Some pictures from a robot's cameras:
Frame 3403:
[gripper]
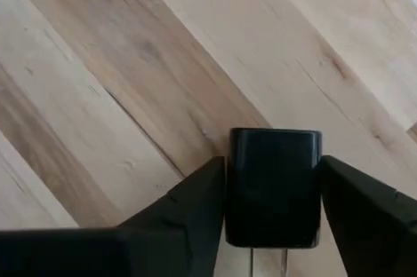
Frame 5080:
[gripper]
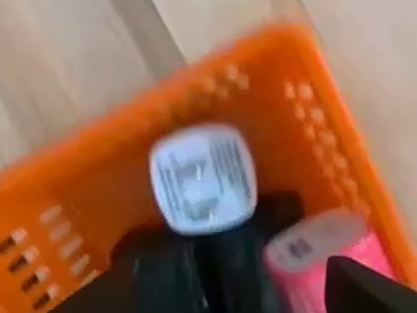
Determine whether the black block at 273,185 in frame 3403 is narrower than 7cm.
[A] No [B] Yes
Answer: B
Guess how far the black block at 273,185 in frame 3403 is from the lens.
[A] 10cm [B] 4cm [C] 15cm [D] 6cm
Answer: A
